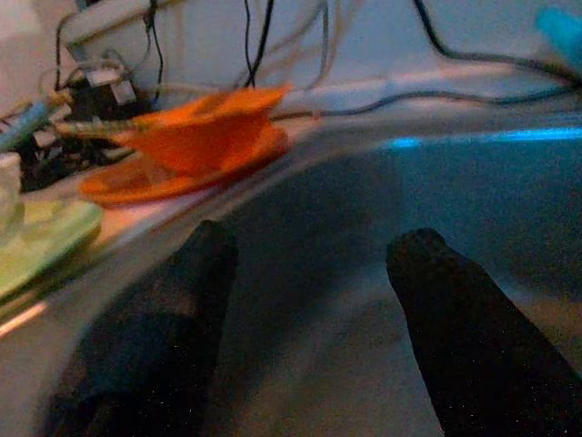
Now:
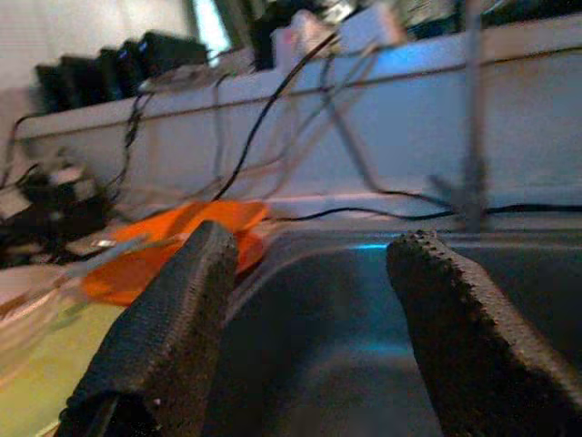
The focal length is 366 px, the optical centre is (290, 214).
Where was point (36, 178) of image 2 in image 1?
[79, 81]
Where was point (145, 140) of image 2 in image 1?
[174, 26]
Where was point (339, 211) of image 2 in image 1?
[402, 99]
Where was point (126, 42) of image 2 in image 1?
out of view
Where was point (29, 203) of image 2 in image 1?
[72, 107]
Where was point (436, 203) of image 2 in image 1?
[548, 74]
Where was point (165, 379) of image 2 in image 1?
on the gripper
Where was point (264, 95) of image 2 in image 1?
out of view
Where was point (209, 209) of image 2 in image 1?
[232, 101]
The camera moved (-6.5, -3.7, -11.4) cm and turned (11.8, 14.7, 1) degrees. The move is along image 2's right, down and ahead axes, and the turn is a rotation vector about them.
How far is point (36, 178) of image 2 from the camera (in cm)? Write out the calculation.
Same point in image 1: (79, 81)
Lens distortion: small
Without the rotation = (79, 81) rotated by (-11.8, -14.7, -1) degrees = (-55, 148)
Shift in x = -55 - 36 = -91 px
Pixels from centre = -55 - 290 = -345 px
Depth = (focal length * move right - pixels from centre * move ahead) / shift = (366 * (-6.5) - (-345) * (-11.4)) / (-91) = (-2379 - 3933) / (-91) = -6312 / (-91) = 69.4 cm
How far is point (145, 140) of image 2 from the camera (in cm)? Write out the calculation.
Same point in image 1: (174, 26)
Lens distortion: small
Without the rotation = (174, 26) rotated by (-11.8, -14.7, -1) degrees = (71, 100)
Shift in x = 71 - 145 = -74 px
Pixels from centre = 71 - 290 = -219 px
Depth = (focal length * move right - pixels from centre * move ahead) / shift = (366 * (-6.5) - (-219) * (-11.4)) / (-74) = (-2379 - 2496.6) / (-74) = -4875.6 / (-74) = 65.9 cm
